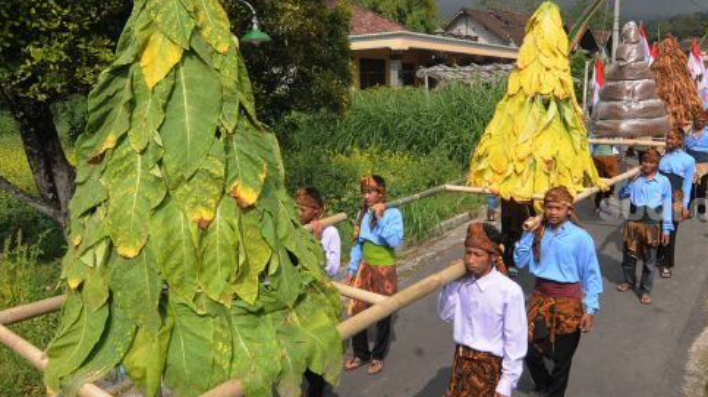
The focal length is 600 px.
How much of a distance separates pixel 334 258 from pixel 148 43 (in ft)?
8.97

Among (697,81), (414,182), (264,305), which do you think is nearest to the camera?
(264,305)

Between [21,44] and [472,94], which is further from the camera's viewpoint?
[472,94]

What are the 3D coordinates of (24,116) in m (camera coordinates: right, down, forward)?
(-3.27, -0.81, 5.94)

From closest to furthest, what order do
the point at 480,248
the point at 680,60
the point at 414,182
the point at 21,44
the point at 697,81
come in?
the point at 480,248
the point at 21,44
the point at 414,182
the point at 680,60
the point at 697,81

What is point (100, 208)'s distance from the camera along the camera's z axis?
6.81ft

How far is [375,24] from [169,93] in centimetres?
2454

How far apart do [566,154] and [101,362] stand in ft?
13.7

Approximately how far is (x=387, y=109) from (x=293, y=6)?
24.0ft

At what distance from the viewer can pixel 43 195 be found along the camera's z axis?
6471mm

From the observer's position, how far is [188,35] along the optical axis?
2049mm

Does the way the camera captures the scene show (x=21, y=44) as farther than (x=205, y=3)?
Yes

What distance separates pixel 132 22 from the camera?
2.10 m

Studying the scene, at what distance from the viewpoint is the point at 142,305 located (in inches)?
76.6

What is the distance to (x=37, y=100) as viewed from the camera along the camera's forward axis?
17.6 feet

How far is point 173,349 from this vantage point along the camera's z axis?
1.95m

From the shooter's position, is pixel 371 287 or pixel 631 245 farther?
pixel 631 245

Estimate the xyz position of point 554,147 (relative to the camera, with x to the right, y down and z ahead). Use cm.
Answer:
(170, -43, 504)

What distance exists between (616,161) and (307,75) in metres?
4.90

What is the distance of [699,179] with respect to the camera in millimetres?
9666

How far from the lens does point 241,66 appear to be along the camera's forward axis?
2255 mm

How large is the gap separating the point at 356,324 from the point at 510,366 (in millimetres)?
1360

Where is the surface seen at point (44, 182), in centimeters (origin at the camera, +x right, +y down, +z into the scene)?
(-331, -17, 641)
